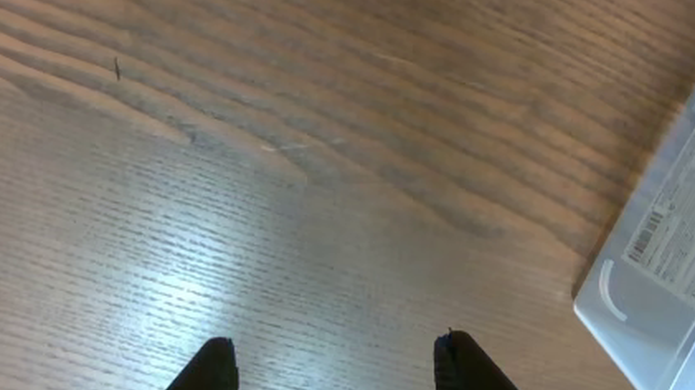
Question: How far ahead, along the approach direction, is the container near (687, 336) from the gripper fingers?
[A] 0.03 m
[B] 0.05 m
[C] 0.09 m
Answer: [C] 0.09 m

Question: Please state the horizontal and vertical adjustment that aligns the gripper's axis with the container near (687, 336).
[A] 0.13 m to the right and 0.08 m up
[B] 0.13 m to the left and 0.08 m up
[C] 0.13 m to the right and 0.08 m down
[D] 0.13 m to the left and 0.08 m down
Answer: [C] 0.13 m to the right and 0.08 m down

